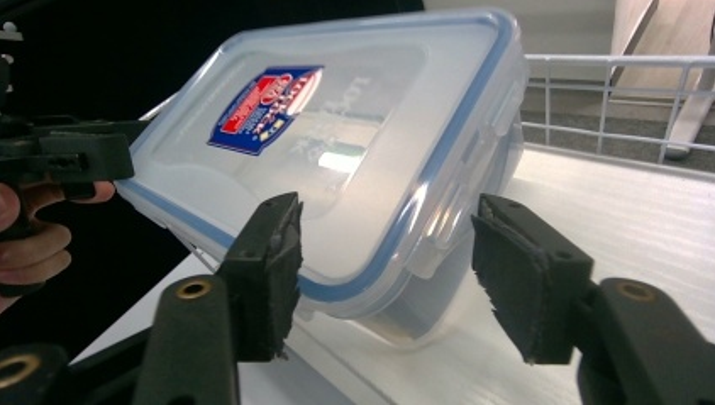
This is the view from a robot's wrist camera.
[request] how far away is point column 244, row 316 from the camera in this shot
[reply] 6.6 cm
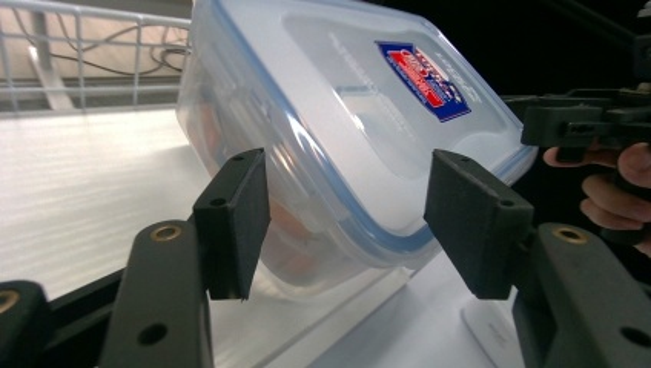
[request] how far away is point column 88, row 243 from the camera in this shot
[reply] 30.8 cm
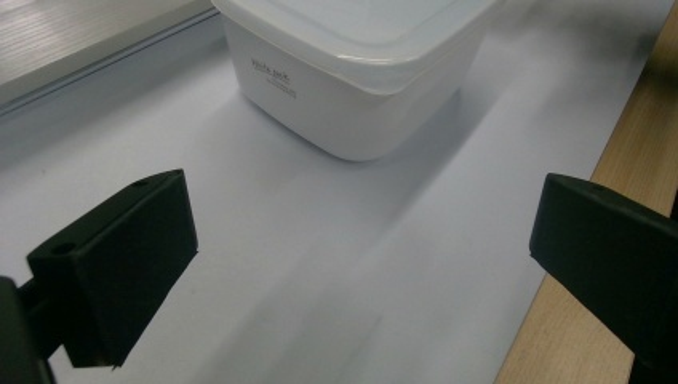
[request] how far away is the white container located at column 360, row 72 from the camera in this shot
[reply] 12.4 cm
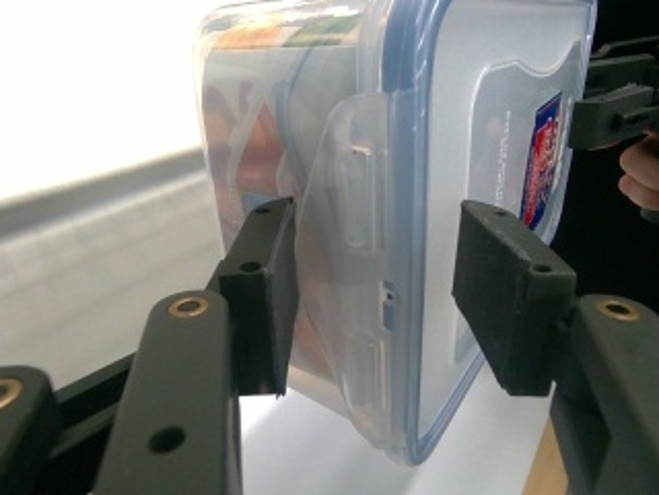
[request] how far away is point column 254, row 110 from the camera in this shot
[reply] 13.6 cm
